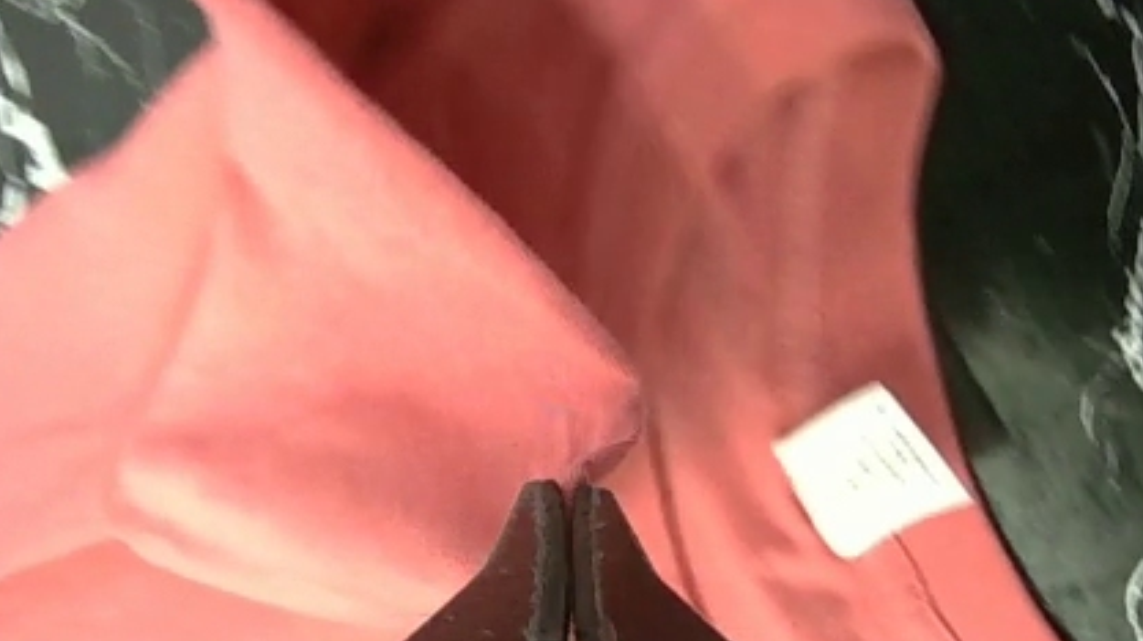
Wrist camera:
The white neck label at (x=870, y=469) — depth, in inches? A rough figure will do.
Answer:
Approximately 8 inches.
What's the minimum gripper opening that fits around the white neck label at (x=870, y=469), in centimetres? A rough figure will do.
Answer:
Approximately 3 centimetres.
